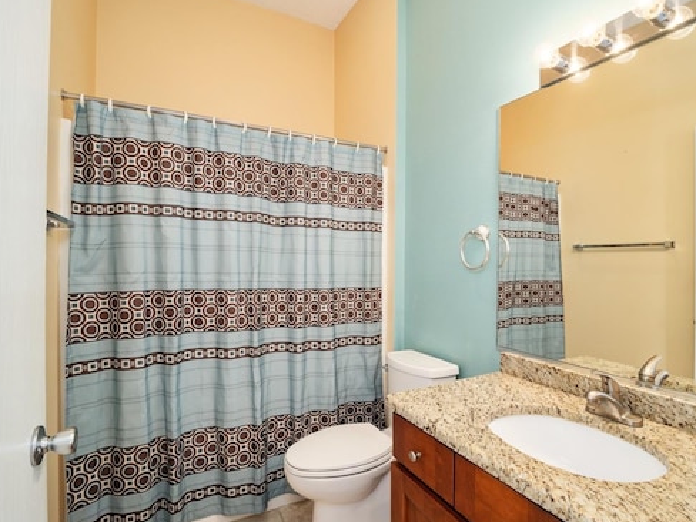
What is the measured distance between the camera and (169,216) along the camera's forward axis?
1.68 m

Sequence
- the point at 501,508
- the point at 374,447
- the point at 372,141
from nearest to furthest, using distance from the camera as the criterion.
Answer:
the point at 501,508, the point at 374,447, the point at 372,141

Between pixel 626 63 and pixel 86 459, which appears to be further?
pixel 86 459

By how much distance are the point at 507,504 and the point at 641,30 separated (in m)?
1.29

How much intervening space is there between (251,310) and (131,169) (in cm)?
79

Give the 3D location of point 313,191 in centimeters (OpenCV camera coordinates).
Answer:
(-17, -36, 196)

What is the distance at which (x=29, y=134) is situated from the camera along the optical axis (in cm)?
63

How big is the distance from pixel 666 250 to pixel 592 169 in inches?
13.5

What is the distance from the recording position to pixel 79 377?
1.54 metres

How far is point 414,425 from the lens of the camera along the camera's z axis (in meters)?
1.02

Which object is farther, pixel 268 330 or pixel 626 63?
pixel 268 330

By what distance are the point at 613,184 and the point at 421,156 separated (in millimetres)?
1023

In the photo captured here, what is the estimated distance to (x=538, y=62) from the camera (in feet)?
4.30

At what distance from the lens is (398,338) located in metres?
2.08

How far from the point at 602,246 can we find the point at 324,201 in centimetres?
130

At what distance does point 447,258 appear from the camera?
5.76ft

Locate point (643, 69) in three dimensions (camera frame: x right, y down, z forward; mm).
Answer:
(857, -553, 996)

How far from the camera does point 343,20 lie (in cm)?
273

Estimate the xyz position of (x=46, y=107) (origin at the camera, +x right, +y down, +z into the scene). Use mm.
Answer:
(-565, -289, 749)

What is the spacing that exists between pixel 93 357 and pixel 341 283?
1.12 metres

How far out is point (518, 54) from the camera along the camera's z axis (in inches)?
54.5

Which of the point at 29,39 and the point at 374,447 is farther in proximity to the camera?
the point at 374,447

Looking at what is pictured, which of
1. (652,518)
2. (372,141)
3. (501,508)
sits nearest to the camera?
(652,518)
